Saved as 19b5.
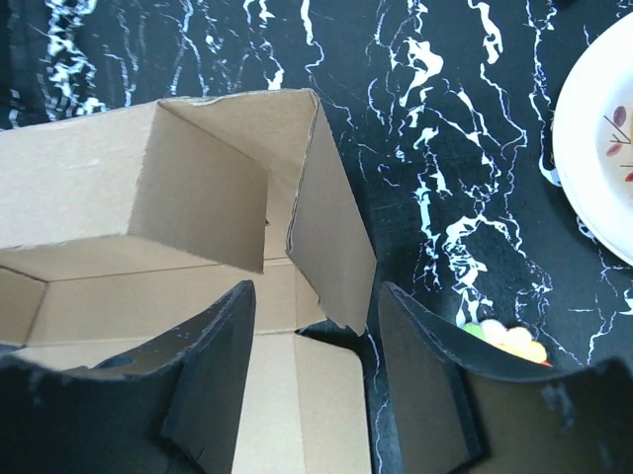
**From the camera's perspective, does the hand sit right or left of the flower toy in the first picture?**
left

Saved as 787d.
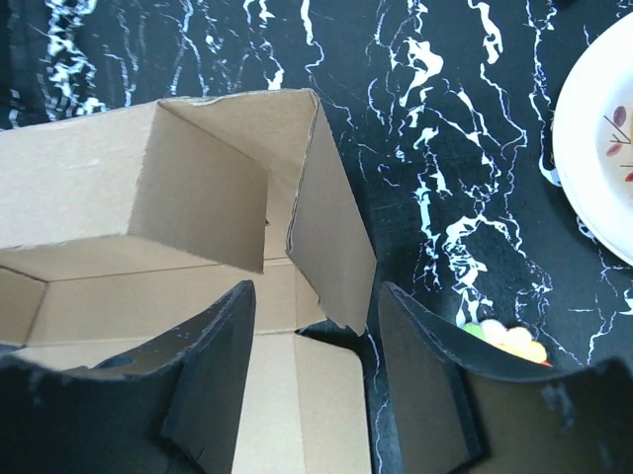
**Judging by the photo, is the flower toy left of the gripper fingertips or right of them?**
right

